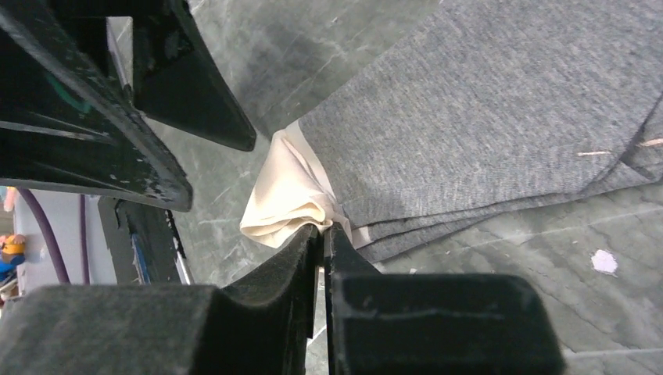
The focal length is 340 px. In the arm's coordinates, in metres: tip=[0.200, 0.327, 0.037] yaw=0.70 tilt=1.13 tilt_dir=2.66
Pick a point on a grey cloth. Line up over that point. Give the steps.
Grey cloth: pixel (498, 119)
Spot straight below the gripper: (359, 228)
Offset right in the picture ≈ 0.070 m
Offset up in the picture ≈ 0.039 m
Picture right, in the arm's axes = (cos(yaw), sin(yaw)) = (cos(0.70), sin(0.70)) = (0.765, 0.644)
Picture up, in the arm's axes = (-sin(yaw), cos(yaw)) = (-0.644, 0.765)
Move = offset right × picture right + offset up × picture up = 0.070 × (0.765, 0.644) + 0.039 × (-0.644, 0.765) = (0.028, 0.075) m
Target = tip + move = (0.200, 0.327) + (0.028, 0.075) = (0.228, 0.402) m
Distance to move = √(0.028² + 0.075²) = 0.080 m
Already lined up (within 0.02 m)? 0.080 ≥ 0.02, so no
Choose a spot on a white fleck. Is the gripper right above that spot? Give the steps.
White fleck: pixel (603, 262)
Spot straight below the gripper: (359, 228)
Offset right in the picture ≈ 0.096 m
Offset up in the picture ≈ -0.012 m
Picture right, in the arm's axes = (cos(yaw), sin(yaw)) = (cos(0.70), sin(0.70)) = (0.765, 0.644)
Picture up, in the arm's axes = (-sin(yaw), cos(yaw)) = (-0.644, 0.765)
Move = offset right × picture right + offset up × picture up = 0.096 × (0.765, 0.644) + (-0.012) × (-0.644, 0.765) = (0.081, 0.053) m
Target = tip + move = (0.200, 0.327) + (0.081, 0.053) = (0.281, 0.380) m
Distance to move = √(0.081² + 0.053²) = 0.097 m
Lined up (within 0.02 m)? 0.097 ≥ 0.02, so no
